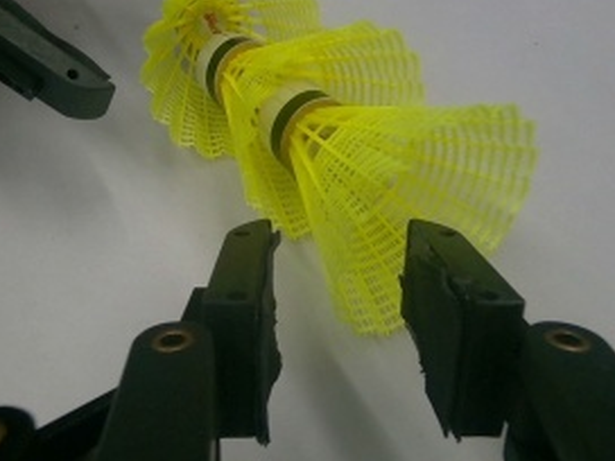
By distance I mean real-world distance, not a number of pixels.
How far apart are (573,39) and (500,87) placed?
50 mm

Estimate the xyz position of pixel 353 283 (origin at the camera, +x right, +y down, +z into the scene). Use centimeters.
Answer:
(1.3, 1.5, 13.9)

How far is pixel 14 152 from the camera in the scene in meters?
0.18

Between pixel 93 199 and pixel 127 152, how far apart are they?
23 millimetres

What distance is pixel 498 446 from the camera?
0.402 feet

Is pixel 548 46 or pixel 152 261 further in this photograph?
pixel 548 46

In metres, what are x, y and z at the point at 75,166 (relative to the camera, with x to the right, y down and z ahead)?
(-0.084, -0.023, 0.176)

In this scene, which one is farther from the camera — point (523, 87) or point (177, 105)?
point (523, 87)

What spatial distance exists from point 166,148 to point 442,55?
12.2cm

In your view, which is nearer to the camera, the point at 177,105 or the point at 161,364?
the point at 161,364

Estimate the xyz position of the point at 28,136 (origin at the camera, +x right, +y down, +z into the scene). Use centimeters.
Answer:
(-10.7, -3.6, 18.6)

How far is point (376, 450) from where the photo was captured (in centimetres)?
12.2

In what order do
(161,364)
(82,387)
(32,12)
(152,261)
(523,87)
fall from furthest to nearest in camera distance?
(32,12) > (523,87) > (152,261) > (82,387) > (161,364)

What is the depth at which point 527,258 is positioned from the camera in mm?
153

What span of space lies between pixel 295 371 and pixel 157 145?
100 millimetres

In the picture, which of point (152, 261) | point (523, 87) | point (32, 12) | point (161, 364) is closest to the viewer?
point (161, 364)

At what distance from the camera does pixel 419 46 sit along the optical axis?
21.4 cm

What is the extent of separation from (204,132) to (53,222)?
0.195 ft

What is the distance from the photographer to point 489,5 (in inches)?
9.12

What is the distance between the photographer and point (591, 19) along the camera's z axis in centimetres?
22.5

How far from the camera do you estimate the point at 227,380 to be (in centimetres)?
7.4

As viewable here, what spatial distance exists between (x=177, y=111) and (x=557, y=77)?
0.15 meters

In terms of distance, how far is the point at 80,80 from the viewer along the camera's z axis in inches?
5.37
